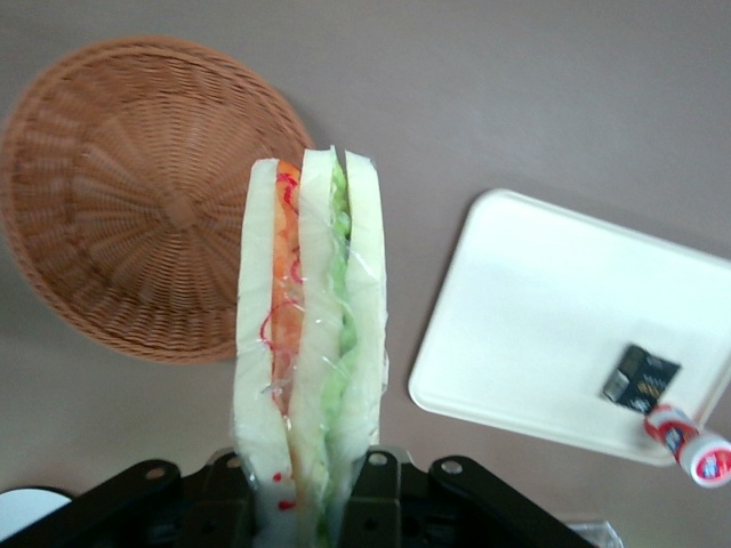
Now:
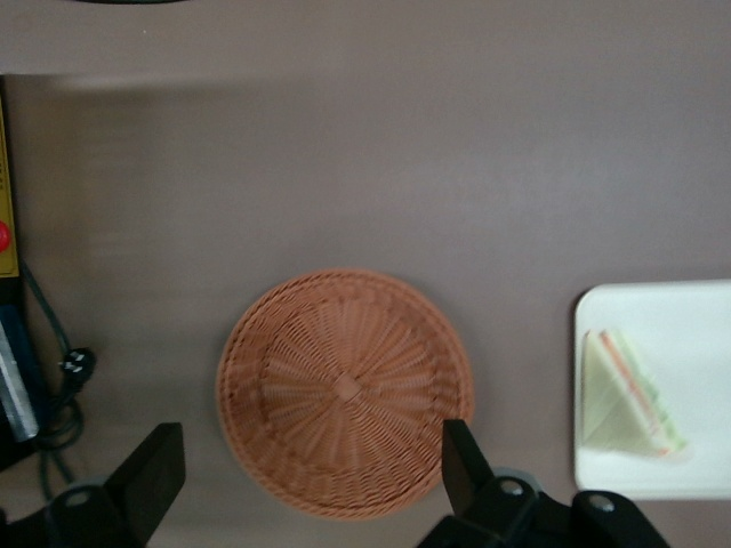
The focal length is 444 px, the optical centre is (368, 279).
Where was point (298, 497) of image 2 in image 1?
[84, 316]
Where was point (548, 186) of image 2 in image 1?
[495, 50]
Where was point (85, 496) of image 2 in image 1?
on the gripper
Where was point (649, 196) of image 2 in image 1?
[595, 107]
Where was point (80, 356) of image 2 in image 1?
out of view
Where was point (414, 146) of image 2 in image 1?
out of view
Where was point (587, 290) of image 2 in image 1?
[492, 188]
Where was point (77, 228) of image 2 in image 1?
out of view
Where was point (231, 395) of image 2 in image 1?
[18, 168]
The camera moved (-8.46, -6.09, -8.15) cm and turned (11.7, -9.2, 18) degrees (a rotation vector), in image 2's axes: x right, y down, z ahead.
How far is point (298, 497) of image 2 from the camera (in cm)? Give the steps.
In image 1: (84, 316)
Lens distortion: small
With the camera's turn undone = (84, 316) rotated by (-11.7, 9.2, -18) degrees = (200, 476)
Shift in x = 200 - 298 = -98 px
Pixels from centre = 200 - 368 = -168 px
Depth = (focal length × move right - pixels from centre × move ahead) / shift = (444 × (-8.46) - (-168) × (-8.15)) / (-98) = (-3756.24 - 1369.2) / (-98) = -5125.44 / (-98) = 52.3 cm
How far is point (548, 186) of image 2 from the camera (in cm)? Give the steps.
In image 1: (495, 50)
Lens distortion: small
With the camera's turn undone = (495, 50) rotated by (-11.7, 9.2, -18) degrees = (498, 110)
Shift in y = 110 - 186 = -76 px
Pixels from centre = 110 - 279 = -169 px
Depth = (focal length × move down - pixels from centre × move ahead) / shift = (444 × (-6.09) - (-169) × (-8.15)) / (-76) = (-2703.96 - 1377.35) / (-76) = -4081.31 / (-76) = 53.7 cm
